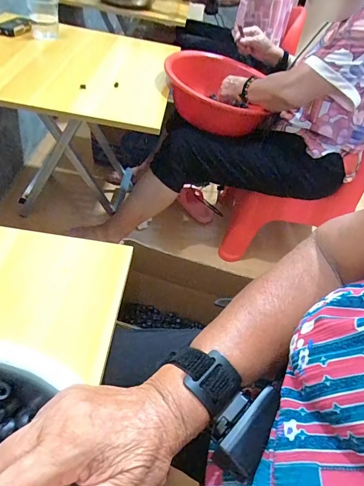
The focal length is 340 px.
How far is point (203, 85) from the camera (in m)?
0.91
